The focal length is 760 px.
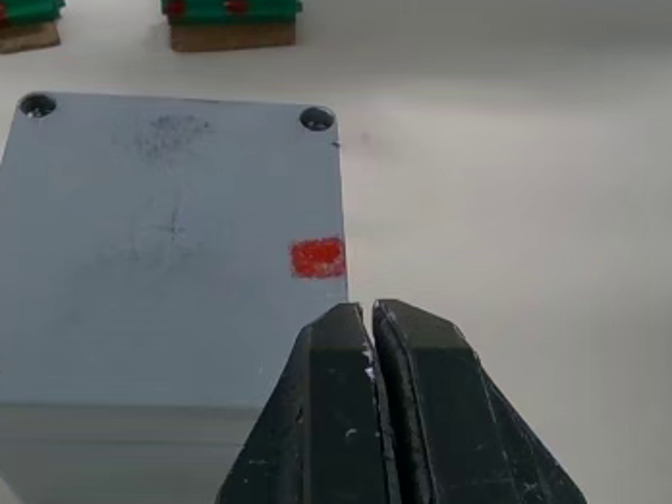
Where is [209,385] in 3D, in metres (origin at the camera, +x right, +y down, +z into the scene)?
(-0.022, 0.023, 0.128)

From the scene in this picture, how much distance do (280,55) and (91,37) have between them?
0.212 ft

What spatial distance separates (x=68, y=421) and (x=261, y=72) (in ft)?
0.527

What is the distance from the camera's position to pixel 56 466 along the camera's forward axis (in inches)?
5.67

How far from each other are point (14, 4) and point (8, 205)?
0.417 ft

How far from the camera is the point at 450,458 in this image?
0.216 ft

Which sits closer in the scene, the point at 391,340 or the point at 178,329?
the point at 391,340

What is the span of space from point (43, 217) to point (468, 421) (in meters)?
0.104

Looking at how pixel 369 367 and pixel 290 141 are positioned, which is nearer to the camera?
pixel 369 367

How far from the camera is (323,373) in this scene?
75 millimetres

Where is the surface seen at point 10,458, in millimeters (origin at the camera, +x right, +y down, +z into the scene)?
(-62, 39, 141)

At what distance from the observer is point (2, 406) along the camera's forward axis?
0.401ft

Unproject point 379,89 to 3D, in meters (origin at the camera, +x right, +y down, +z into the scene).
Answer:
(0.014, -0.055, 0.260)

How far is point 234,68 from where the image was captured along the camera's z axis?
25.8 centimetres

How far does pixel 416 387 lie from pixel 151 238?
86 mm

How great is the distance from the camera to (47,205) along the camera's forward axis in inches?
5.78

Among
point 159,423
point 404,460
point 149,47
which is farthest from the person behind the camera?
point 149,47

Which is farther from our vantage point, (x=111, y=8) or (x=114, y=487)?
(x=111, y=8)

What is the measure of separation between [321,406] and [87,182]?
99 millimetres

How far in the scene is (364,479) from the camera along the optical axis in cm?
6.4

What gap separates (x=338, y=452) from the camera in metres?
0.066

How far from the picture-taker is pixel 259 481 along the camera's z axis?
0.216 feet

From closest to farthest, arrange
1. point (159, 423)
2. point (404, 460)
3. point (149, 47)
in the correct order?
point (404, 460), point (159, 423), point (149, 47)
